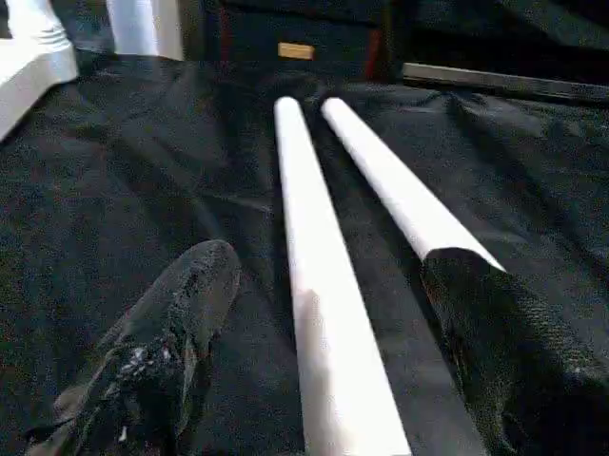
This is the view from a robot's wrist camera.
What's the distance from my viewpoint to point (150,341) (inches)? Return JSON.
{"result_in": 2.6}

Where along the depth axis is point (149,345), counting from the camera (inches)? Return JSON.
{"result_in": 2.6}

camera to point (128,349) distance pls
(Unit: inches) Return JSON.
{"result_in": 2.5}

